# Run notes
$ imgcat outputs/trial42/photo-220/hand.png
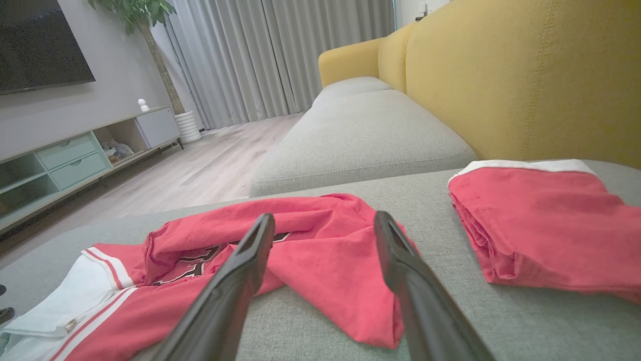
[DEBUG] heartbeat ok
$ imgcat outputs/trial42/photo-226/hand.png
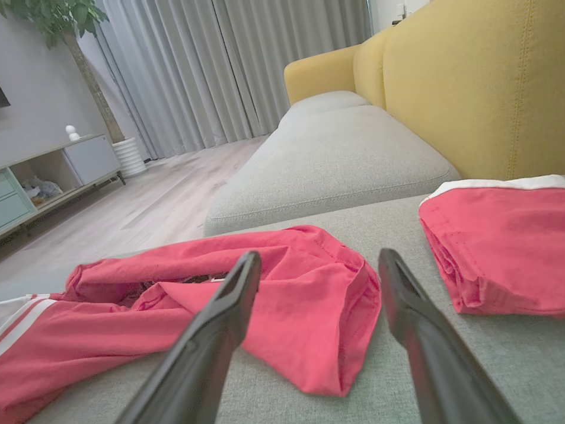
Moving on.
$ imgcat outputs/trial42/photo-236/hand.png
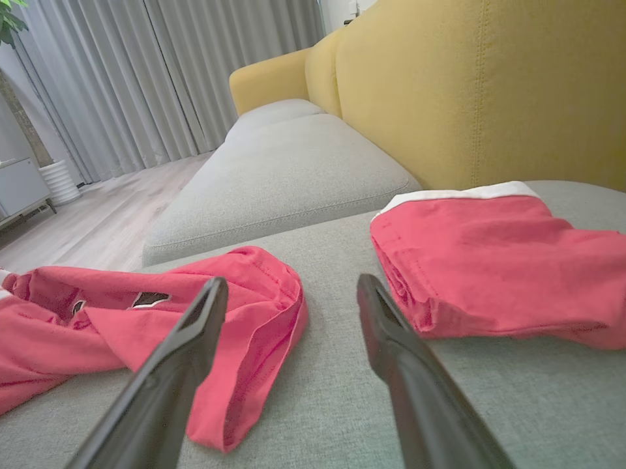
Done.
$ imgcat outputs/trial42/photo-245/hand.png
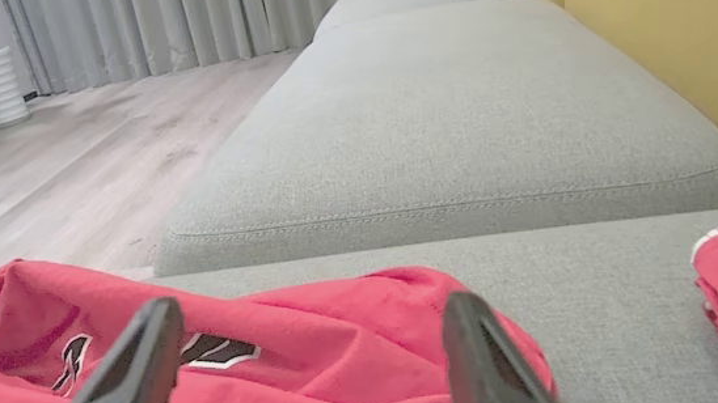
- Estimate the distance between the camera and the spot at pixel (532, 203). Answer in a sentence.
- I'd say 1.9 feet.
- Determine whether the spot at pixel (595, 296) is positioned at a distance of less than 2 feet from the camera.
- yes
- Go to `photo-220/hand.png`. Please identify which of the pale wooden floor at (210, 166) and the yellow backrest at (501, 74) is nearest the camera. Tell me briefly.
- Should be the yellow backrest.
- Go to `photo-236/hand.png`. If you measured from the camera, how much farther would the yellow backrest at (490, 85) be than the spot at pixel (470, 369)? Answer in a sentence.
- My estimate is 1.0 feet.
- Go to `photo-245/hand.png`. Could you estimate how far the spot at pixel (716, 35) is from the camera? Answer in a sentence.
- It's roughly 2.4 feet from the lens.
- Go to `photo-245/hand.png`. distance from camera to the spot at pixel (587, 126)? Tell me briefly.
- Somewhere near 2.0 feet.
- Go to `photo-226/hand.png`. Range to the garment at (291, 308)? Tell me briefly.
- 0.7 feet or so.
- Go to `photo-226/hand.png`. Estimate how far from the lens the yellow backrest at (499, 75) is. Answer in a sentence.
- That's 1.5 feet.
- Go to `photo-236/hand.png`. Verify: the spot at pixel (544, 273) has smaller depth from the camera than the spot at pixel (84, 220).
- yes
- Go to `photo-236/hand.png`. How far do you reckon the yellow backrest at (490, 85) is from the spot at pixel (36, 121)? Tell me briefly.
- Around 12.5 feet, point to point.
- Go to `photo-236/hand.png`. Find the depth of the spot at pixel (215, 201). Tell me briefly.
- Roughly 2.1 feet from the viewpoint.
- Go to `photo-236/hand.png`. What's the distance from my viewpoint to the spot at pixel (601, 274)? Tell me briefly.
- About 0.6 feet from the camera.
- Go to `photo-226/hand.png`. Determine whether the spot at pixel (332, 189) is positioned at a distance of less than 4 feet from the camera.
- yes
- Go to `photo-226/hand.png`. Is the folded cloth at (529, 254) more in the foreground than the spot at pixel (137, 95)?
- yes
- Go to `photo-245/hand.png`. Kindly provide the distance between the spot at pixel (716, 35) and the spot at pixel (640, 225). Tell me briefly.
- About 1.4 feet apart.
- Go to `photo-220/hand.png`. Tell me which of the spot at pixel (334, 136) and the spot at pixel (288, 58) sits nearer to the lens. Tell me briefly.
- The spot at pixel (334, 136), by the look of it.
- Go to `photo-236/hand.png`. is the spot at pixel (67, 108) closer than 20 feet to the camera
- yes
